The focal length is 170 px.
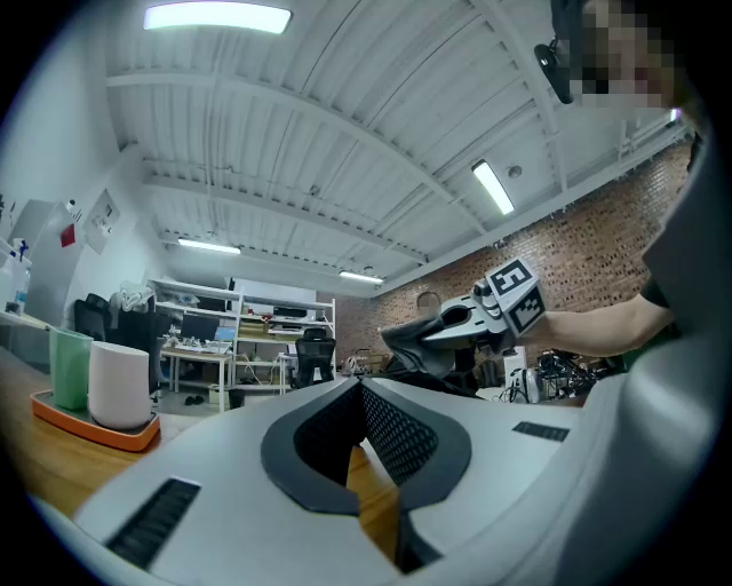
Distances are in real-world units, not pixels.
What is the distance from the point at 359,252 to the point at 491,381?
3831 mm

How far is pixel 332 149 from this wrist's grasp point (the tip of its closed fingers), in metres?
2.351

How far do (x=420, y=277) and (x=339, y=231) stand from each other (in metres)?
2.444

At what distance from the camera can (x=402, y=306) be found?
4.697 meters

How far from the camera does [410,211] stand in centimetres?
276.4

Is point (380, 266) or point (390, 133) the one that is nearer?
point (390, 133)

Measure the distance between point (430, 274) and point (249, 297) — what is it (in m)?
4.114

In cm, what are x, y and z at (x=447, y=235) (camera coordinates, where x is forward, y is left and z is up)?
(341.2, -183.9, 117.7)

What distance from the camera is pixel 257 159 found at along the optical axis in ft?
5.400

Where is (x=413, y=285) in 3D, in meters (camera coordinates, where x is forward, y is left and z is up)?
(4.453, -1.347, 0.109)

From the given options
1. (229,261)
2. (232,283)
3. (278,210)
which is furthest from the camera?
(232,283)

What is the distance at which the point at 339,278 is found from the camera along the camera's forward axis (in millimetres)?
4971

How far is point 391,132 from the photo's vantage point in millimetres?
1528

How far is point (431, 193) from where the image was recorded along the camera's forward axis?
239.2 centimetres

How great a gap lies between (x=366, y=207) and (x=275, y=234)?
6.109 ft

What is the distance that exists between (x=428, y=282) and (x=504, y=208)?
2362 mm

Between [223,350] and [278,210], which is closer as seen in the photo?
[223,350]

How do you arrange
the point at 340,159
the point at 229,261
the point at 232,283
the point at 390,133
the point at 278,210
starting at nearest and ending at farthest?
the point at 390,133
the point at 340,159
the point at 278,210
the point at 229,261
the point at 232,283

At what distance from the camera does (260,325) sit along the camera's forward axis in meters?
3.000

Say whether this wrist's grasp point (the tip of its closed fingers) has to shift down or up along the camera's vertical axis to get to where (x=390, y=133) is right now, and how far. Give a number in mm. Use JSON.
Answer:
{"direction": "up", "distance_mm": 1821}

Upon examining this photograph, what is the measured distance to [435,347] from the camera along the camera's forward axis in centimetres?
23.6

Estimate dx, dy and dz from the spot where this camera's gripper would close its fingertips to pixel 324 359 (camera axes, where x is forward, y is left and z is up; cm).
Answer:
(208.7, 52.2, -89.4)

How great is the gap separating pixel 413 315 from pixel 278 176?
4.043 meters

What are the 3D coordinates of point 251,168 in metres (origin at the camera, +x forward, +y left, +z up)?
(1.740, 1.448, 1.575)

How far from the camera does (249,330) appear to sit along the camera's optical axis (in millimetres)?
2881

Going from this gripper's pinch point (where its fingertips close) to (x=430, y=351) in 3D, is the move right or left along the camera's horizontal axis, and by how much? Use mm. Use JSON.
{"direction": "right", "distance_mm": 94}

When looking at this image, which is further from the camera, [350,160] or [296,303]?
[296,303]
